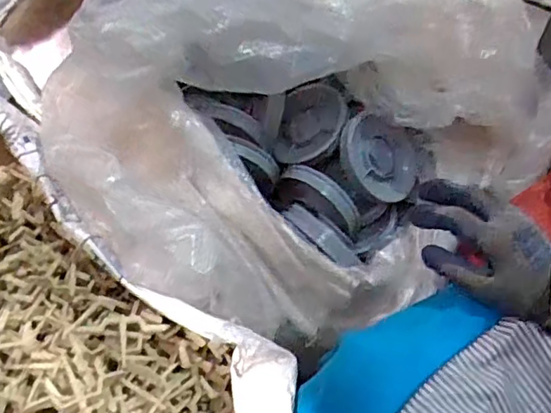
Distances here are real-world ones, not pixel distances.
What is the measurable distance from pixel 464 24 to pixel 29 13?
594 millimetres

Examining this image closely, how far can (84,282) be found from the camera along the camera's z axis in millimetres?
640

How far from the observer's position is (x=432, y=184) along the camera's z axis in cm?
52.7

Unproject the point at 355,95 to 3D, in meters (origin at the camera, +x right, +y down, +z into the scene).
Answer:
(0.115, -0.160, 0.788)

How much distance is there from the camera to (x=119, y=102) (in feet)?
1.96

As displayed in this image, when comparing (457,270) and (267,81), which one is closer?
(457,270)

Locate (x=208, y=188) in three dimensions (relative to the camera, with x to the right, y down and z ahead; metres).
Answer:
(-0.081, -0.022, 0.673)

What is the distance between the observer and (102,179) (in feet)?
1.99

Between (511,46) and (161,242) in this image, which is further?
(511,46)

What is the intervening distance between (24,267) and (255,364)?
0.29 metres

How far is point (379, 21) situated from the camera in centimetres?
76.7

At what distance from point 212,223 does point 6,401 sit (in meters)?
0.27

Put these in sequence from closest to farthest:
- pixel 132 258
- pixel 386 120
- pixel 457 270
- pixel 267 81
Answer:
pixel 457 270 < pixel 132 258 < pixel 267 81 < pixel 386 120

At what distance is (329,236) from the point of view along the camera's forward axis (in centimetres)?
71.8

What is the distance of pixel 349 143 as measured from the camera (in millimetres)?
800

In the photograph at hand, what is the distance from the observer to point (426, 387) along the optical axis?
44.4cm

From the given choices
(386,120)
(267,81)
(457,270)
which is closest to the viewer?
(457,270)

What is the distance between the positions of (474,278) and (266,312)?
26.8 centimetres

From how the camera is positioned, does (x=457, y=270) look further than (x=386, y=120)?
No

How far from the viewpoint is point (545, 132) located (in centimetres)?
71.4

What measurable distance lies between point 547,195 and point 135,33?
560mm

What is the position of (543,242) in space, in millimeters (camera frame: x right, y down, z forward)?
(236, 32, 474)

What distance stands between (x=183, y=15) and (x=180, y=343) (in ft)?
1.23
